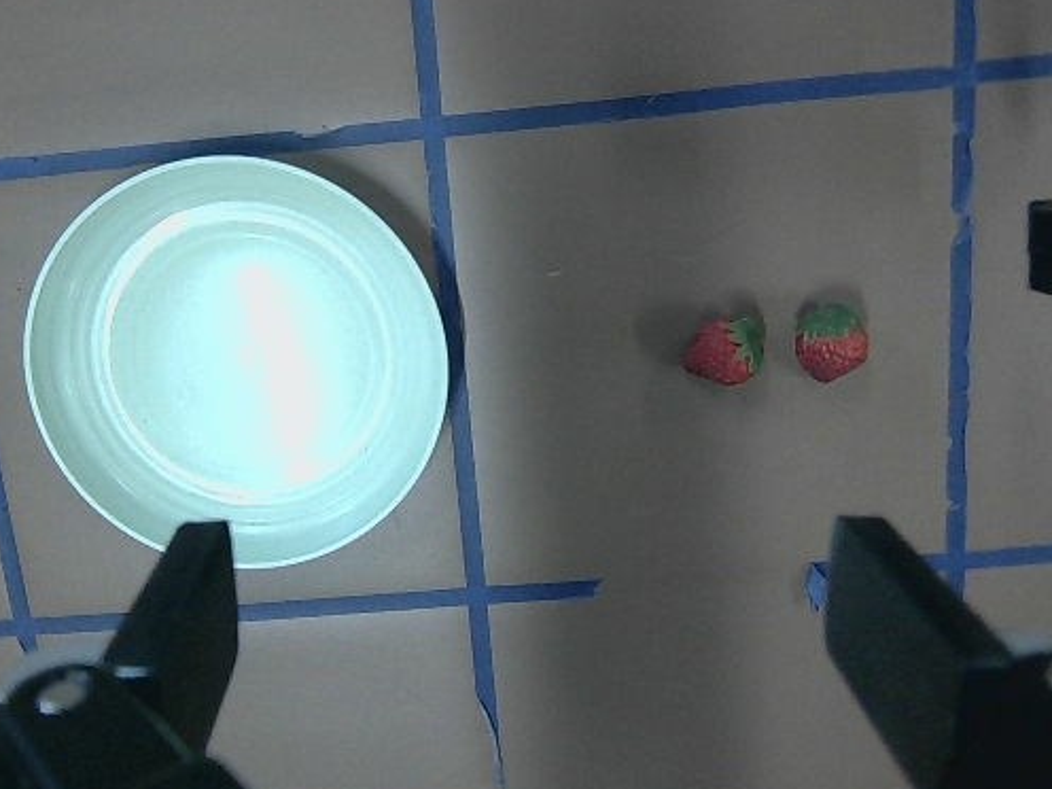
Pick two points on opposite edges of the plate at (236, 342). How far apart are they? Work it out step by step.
Physical span ≈ 19.4 cm
Edge pixels: (29, 315), (444, 403)
Span in pixels = √((444 − 29)² + (403 − 315)²) = 424 px
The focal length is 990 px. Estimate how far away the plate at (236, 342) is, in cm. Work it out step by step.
Distance = focal length × physical span ÷ span in pixels = 990 × 19.4 ÷ 424 = 45.3 cm
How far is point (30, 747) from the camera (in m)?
0.09
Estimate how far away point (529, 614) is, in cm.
50.4
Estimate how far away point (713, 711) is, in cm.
51.4
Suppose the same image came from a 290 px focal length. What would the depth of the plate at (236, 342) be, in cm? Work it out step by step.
Distance = focal length × physical span ÷ span in pixels = 290 × 19.4 ÷ 424 = 13.3 cm
